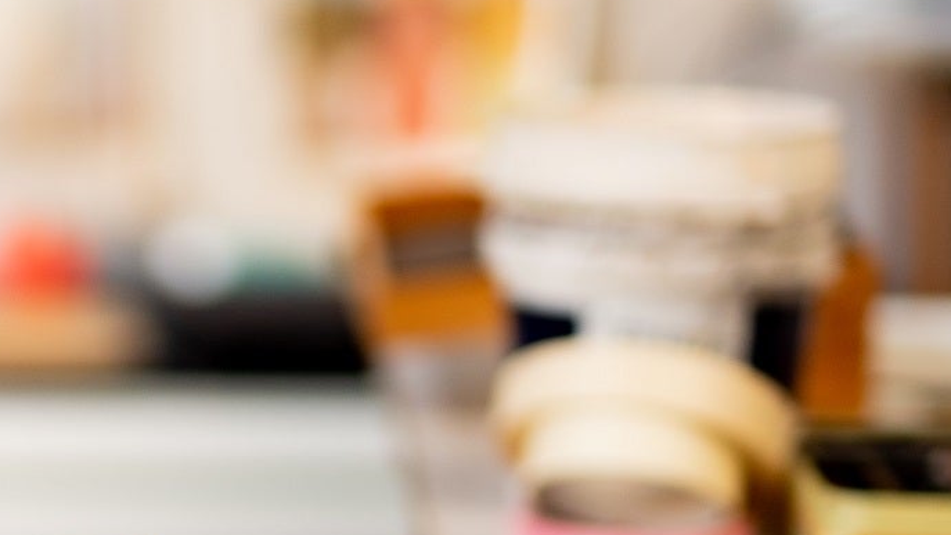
Input: how long is the thing, the roll of masking tape at (647, 408)
(in cm)
Output: approximately 11 cm
